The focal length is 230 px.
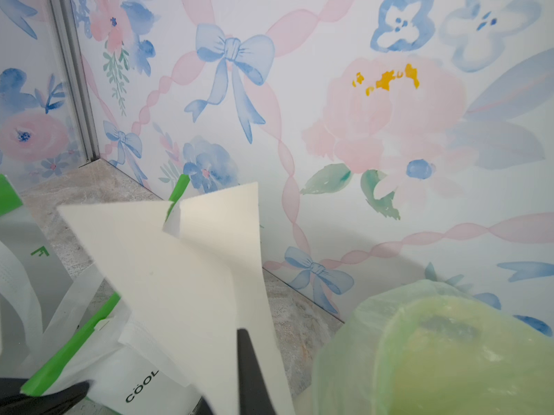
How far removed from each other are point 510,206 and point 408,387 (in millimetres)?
249

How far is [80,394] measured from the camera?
5.98 inches

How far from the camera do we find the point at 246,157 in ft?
1.484

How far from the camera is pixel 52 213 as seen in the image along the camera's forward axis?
440 millimetres

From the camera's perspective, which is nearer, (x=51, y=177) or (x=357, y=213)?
(x=357, y=213)

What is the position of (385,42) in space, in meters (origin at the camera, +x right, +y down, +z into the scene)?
(0.129, -0.188, 0.308)

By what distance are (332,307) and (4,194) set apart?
22.51 inches

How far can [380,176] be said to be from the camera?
38.5 centimetres

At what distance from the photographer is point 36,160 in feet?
1.635

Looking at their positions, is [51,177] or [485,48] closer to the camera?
[485,48]

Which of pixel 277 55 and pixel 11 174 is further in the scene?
pixel 11 174

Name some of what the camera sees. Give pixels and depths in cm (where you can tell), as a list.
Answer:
- pale green bin (464, 358): 25.6 cm
- white takeout receipt (184, 265)

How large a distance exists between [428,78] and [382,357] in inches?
11.81

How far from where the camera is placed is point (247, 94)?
393 mm

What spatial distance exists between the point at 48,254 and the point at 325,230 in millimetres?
415

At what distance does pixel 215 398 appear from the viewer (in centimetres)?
5.9

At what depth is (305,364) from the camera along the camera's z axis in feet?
1.455

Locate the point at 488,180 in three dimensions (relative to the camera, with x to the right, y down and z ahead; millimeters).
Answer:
(264, -32, 341)
